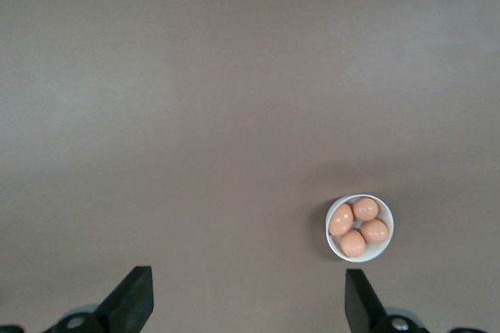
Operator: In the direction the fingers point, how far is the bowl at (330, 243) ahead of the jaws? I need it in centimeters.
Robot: about 39.4 cm
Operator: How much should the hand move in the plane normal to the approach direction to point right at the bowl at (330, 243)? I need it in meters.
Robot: right 0.114 m, down 0.139 m
